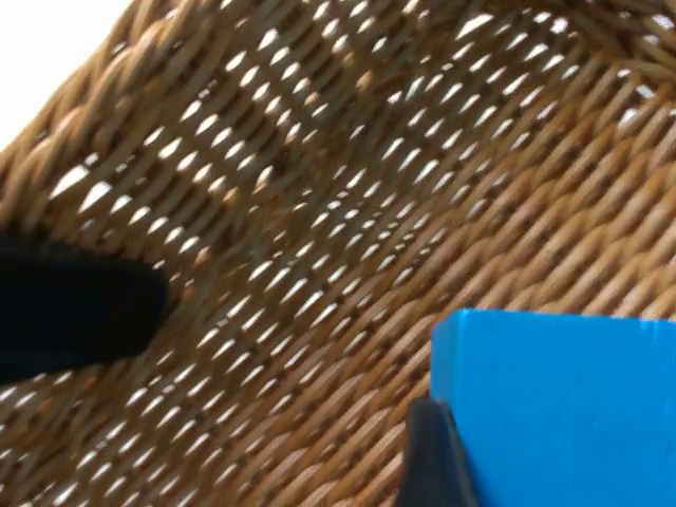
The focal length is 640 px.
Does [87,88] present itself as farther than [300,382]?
No

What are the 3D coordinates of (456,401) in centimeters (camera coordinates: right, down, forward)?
(2.0, 2.1, 10.6)

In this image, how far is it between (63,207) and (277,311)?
81 mm

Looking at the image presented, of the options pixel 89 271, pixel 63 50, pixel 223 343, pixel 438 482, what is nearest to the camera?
pixel 438 482

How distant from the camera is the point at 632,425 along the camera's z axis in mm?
103

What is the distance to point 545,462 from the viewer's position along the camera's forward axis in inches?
4.03

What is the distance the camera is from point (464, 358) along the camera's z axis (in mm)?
108

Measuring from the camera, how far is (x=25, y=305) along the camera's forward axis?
12.0 cm

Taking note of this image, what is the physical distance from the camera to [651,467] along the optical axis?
0.334 ft

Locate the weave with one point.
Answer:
(317, 191)

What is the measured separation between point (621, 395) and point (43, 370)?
108 mm

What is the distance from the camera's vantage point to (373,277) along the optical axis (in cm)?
19.9

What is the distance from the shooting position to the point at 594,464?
0.102 meters

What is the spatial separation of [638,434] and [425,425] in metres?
0.033

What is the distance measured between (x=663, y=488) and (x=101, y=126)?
12.2 cm

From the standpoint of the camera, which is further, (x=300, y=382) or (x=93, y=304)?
(x=300, y=382)

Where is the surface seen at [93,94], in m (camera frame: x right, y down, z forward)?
(-0.049, -0.036, 0.130)

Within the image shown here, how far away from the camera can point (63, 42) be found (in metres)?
0.384
